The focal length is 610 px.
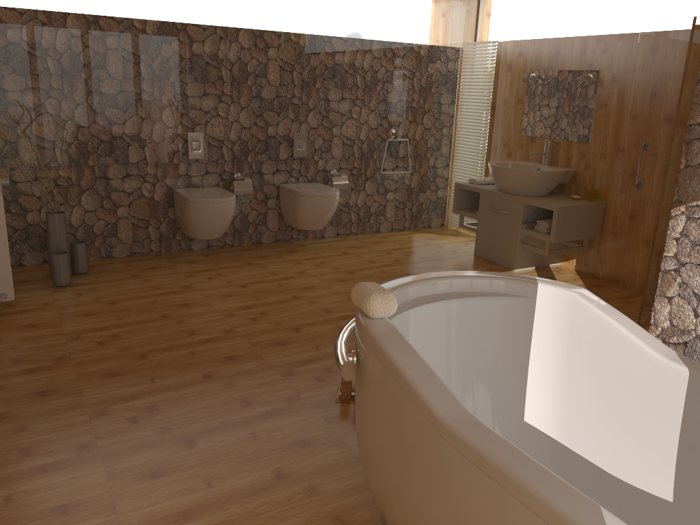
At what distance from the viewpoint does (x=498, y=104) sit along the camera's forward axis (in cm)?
534

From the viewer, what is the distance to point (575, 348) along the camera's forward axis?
2.00 m

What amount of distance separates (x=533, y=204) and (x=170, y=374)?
9.48 ft

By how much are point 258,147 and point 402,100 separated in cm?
144

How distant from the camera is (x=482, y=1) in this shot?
558 cm

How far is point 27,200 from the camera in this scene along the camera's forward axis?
13.7ft

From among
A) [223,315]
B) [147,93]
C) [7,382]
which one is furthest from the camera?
[147,93]

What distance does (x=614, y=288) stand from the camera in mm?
3679

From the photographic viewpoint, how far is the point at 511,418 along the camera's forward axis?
213 cm

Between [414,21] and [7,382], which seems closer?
[7,382]

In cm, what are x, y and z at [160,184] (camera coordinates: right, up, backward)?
(-143, 59, -460)

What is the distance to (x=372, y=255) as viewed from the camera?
4.97 m

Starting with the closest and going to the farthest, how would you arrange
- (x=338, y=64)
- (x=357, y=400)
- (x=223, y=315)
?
(x=357, y=400), (x=223, y=315), (x=338, y=64)

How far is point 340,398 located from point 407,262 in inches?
90.3

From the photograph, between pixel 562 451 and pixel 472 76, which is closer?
pixel 562 451

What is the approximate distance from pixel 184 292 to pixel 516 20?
3.65 meters

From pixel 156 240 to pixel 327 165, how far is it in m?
1.58

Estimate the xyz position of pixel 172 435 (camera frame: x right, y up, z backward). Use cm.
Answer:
(-68, -66, -233)

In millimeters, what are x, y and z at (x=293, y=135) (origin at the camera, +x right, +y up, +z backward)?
(-468, 1052, -5030)

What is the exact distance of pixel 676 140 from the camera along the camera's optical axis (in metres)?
2.70

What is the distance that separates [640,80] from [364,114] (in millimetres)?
2475

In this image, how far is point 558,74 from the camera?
474 cm

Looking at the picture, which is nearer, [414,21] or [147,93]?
[147,93]
